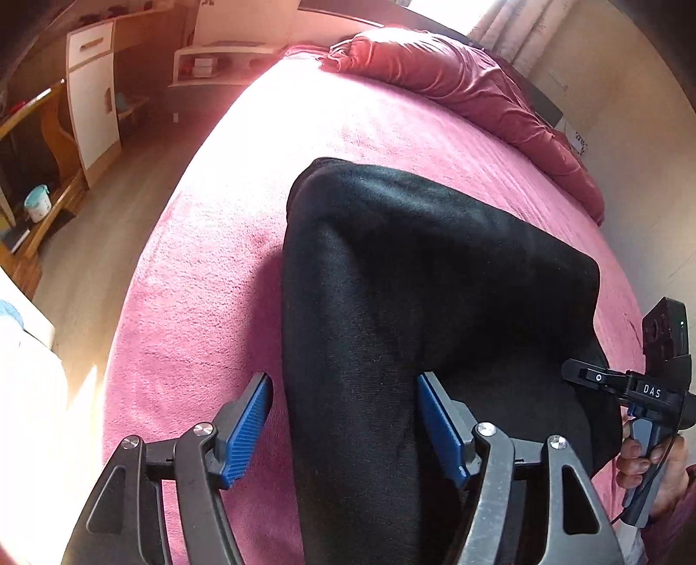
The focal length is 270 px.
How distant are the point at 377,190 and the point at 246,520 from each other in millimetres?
193

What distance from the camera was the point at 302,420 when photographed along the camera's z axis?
10.2cm

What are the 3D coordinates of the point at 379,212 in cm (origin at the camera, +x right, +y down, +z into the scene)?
(1.8, -4.5, 12.7)

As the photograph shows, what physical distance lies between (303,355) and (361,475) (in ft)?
0.179

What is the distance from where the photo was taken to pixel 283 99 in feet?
1.146

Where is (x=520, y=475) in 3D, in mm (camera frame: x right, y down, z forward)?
(59, 57, 61)

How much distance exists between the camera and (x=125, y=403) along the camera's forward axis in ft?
0.385

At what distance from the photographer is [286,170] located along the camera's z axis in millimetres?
241

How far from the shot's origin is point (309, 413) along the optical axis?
3.97 inches

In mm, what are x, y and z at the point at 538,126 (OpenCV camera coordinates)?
(792, -718, 682)

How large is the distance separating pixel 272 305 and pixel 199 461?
4.80 inches

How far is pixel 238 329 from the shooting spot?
0.158 m

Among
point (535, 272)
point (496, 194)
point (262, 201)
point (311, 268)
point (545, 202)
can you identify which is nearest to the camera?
point (311, 268)

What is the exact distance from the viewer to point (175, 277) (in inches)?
6.48

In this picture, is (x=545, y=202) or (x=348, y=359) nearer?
(x=348, y=359)

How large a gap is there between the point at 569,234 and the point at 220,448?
2.448 ft

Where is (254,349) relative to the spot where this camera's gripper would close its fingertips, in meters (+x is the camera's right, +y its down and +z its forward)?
(-0.053, -0.007, 0.025)

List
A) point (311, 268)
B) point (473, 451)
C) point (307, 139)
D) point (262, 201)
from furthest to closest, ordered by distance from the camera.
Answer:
point (307, 139) → point (262, 201) → point (311, 268) → point (473, 451)

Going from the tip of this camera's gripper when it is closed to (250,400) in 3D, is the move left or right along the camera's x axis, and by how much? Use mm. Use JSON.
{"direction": "left", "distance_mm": 35}

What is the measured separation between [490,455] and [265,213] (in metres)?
0.216

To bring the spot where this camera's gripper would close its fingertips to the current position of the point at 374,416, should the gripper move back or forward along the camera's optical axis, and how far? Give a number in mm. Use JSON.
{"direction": "back", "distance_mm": 30}

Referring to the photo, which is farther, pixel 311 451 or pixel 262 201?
pixel 262 201

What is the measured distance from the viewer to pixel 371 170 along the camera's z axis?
0.136 meters

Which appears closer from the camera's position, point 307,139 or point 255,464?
point 255,464

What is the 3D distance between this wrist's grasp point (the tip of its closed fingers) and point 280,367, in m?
0.045

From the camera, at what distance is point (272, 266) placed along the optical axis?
0.185m

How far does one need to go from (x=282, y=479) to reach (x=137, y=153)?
4.494 ft
